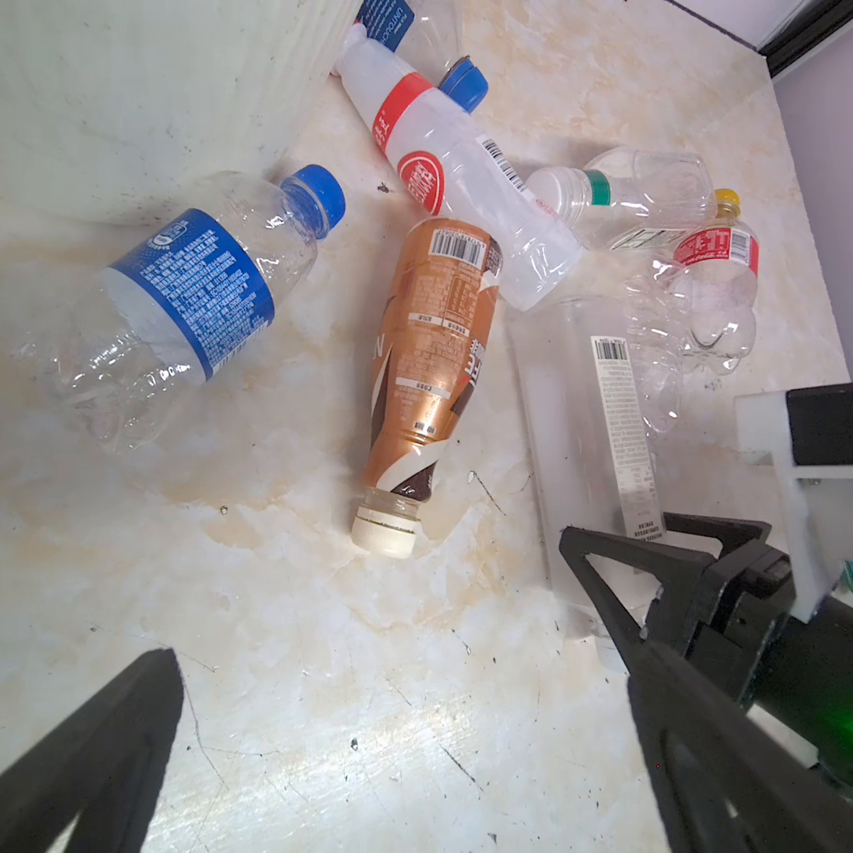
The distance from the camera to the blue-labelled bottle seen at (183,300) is 182 mm.
